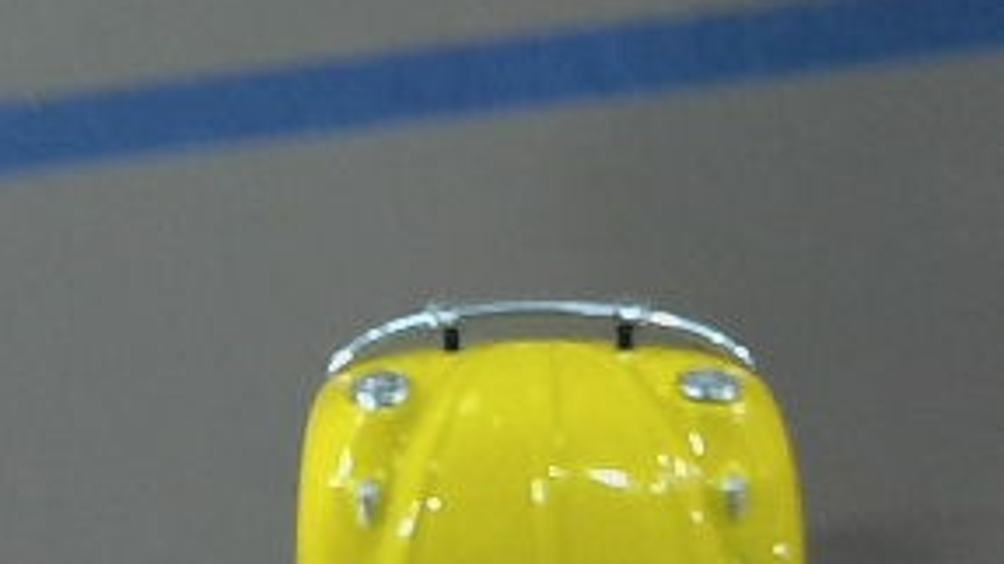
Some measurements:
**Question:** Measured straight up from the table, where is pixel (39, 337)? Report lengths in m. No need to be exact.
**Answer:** 0.00m

